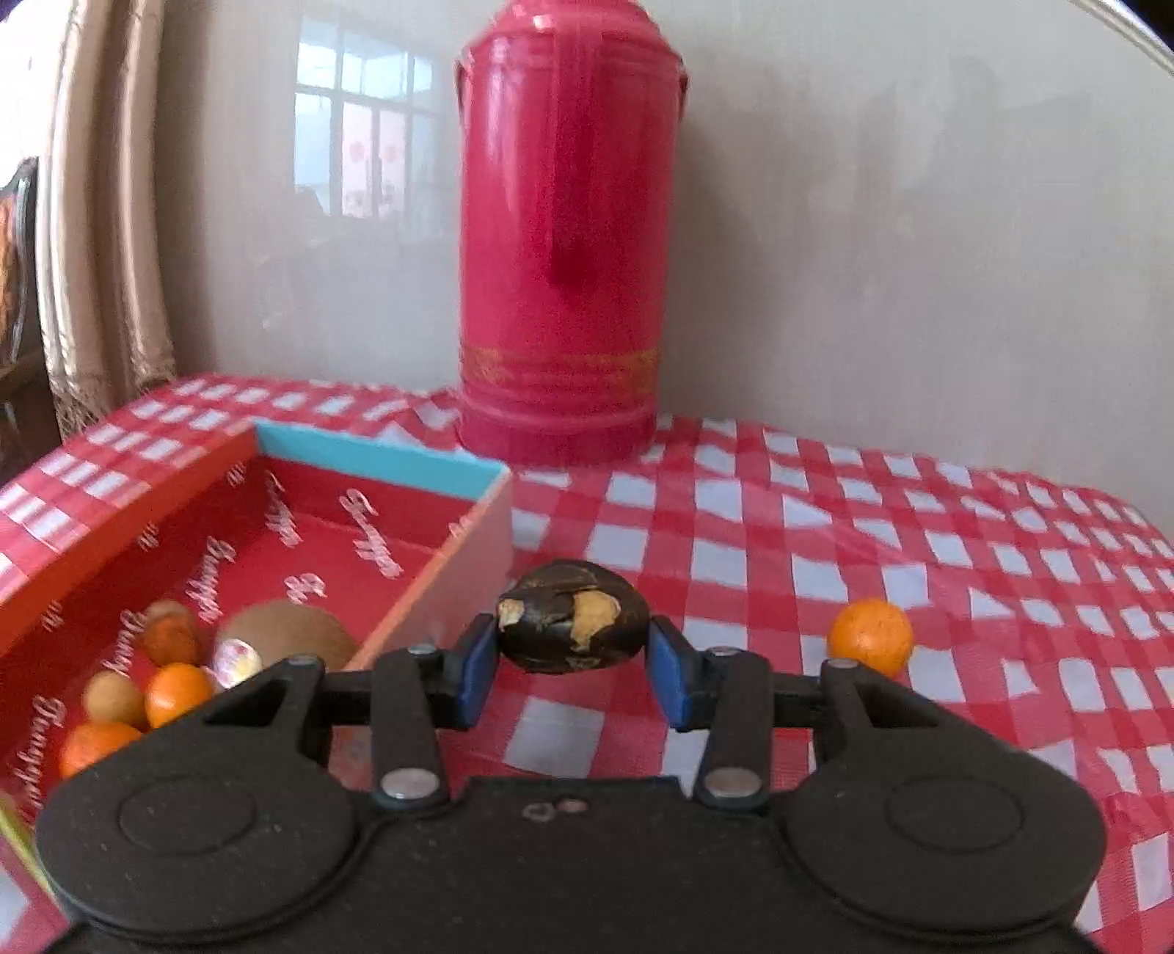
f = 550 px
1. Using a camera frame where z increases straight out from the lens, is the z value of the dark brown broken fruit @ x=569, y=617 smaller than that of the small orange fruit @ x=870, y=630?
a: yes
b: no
a
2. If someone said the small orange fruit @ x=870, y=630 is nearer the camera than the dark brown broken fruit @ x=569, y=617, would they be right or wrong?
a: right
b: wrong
b
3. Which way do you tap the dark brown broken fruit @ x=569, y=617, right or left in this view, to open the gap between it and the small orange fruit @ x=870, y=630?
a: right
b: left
b
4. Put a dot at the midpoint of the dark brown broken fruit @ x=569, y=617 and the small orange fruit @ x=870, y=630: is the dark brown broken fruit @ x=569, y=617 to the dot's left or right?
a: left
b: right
a
